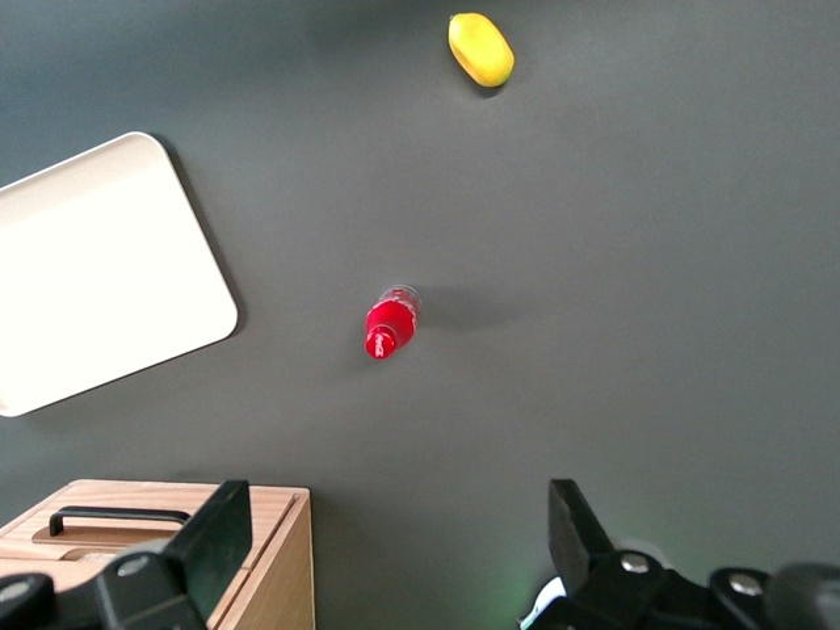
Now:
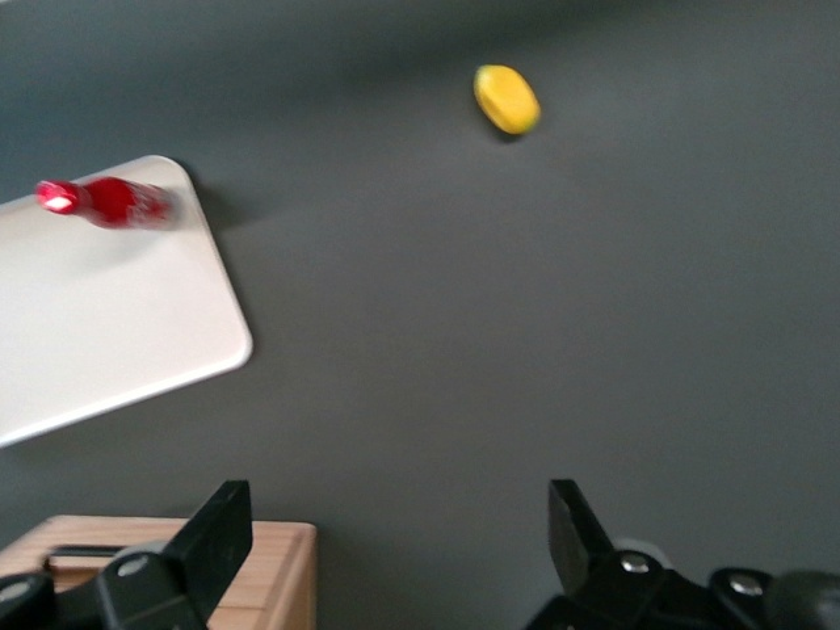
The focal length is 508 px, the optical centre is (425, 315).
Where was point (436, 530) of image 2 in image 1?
[430, 494]
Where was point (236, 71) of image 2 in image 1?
[206, 40]
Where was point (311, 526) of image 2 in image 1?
[304, 491]
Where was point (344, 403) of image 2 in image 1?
[332, 371]
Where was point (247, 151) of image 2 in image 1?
[222, 122]
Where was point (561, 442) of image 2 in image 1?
[553, 407]
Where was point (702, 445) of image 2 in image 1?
[706, 408]
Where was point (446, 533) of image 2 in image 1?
[440, 497]
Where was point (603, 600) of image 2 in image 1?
on the gripper
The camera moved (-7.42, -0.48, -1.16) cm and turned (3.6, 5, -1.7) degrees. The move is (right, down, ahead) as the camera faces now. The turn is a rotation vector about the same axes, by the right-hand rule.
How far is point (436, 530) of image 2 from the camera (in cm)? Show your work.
Same point in image 1: (430, 494)
Lens distortion: small
Without the rotation = (430, 494) rotated by (-3.6, -5, 1.7) degrees = (379, 531)
Parallax in x = 379 − 436 = -57 px
Pixels from centre = 379 − 425 = -46 px
Depth = (focal length × move right − pixels from centre × move ahead) ÷ parallax = (508 × (-7.42) − (-46) × (-1.16)) ÷ (-57) = (-3769.36 − 53.36) ÷ (-57) = -3822.72 ÷ (-57) = 67.1 cm
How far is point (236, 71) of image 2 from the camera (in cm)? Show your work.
Same point in image 1: (206, 40)
Lens distortion: small
Without the rotation = (206, 40) rotated by (-3.6, -5, 1.7) degrees = (167, 63)
Parallax in x = 167 − 236 = -69 px
Pixels from centre = 167 − 425 = -258 px
Depth = (focal length × move right − pixels from centre × move ahead) ÷ parallax = (508 × (-7.42) − (-258) × (-1.16)) ÷ (-69) = (-3769.36 − 299.28) ÷ (-69) = -4068.64 ÷ (-69) = 59.0 cm
